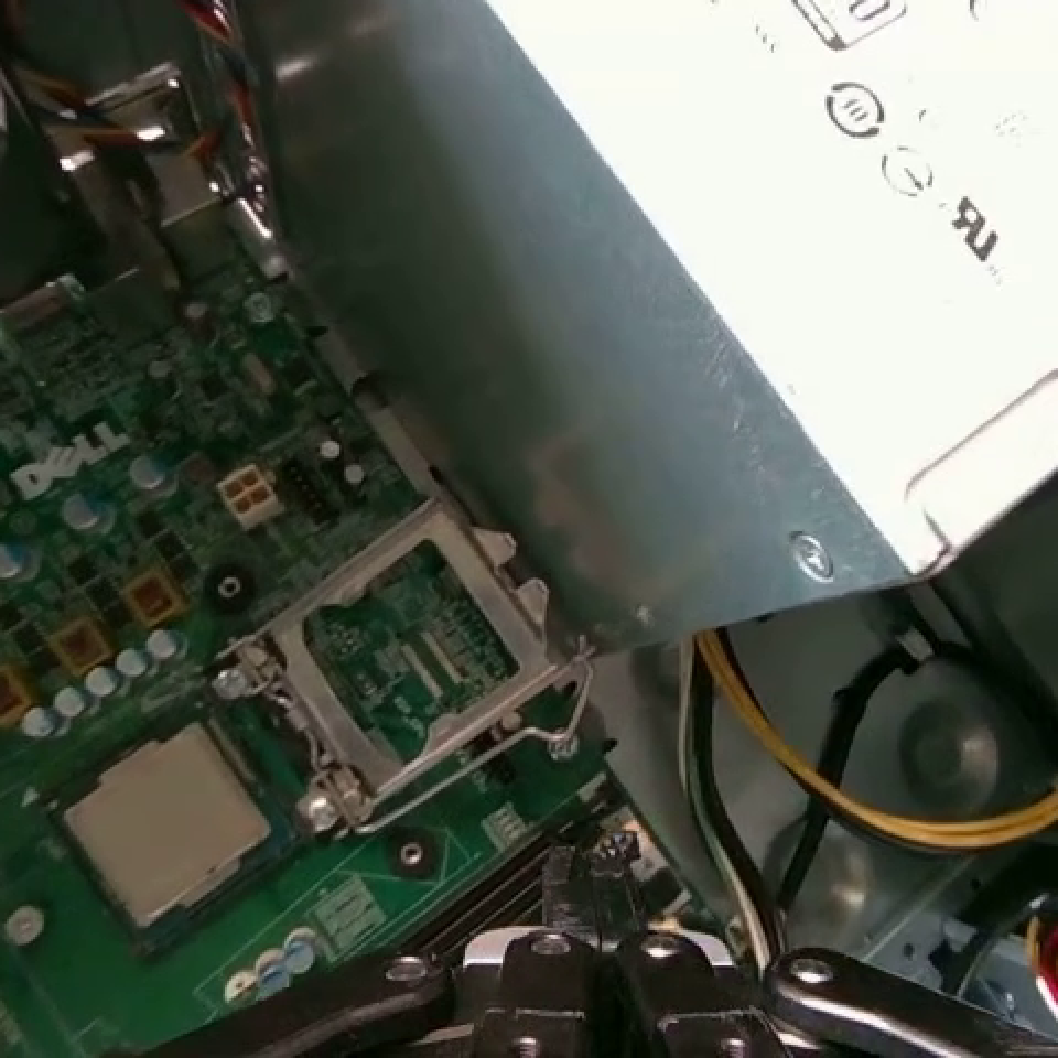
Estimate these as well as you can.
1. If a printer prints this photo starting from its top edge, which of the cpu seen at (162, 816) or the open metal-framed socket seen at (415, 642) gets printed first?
the open metal-framed socket
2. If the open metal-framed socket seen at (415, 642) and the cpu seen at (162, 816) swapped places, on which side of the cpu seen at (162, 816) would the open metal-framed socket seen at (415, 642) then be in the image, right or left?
left
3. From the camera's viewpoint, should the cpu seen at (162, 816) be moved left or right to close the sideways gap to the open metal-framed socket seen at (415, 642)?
right
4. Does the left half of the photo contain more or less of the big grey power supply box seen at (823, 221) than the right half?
less
